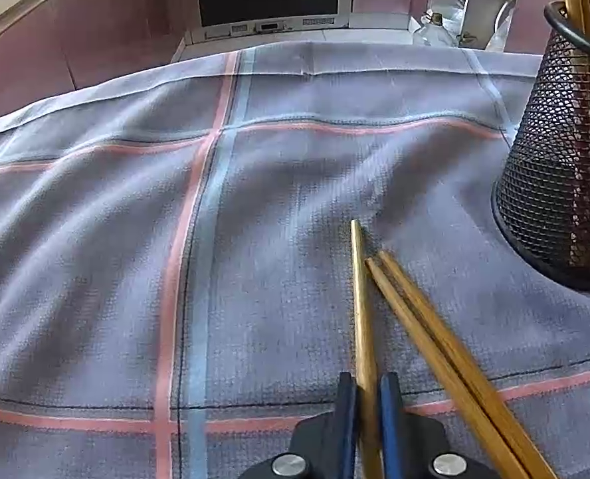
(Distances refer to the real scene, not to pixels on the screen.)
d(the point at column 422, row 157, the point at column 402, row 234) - 1.9 in.
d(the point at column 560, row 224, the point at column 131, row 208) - 7.2 in.
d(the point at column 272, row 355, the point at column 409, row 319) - 1.9 in.
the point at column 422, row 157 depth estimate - 7.4 in.
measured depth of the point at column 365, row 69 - 9.9 in.
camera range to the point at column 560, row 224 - 5.2 in.
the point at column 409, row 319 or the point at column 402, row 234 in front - The point at column 409, row 319.
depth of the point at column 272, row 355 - 5.2 in.
